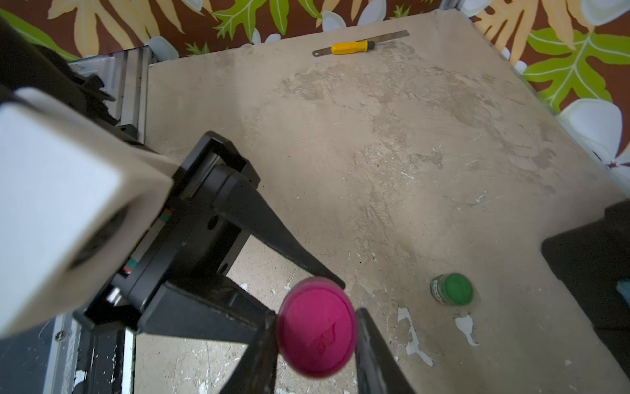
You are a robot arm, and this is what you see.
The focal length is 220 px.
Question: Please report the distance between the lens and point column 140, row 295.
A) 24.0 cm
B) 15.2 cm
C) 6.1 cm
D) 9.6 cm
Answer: D) 9.6 cm

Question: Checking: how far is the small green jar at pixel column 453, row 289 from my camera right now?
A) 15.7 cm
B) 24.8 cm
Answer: B) 24.8 cm

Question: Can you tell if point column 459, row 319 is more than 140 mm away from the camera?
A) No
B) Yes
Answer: B) Yes

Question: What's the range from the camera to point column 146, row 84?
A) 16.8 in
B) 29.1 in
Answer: A) 16.8 in

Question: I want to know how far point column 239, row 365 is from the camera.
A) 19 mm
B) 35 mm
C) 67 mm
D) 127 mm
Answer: C) 67 mm

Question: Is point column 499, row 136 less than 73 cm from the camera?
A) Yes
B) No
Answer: A) Yes

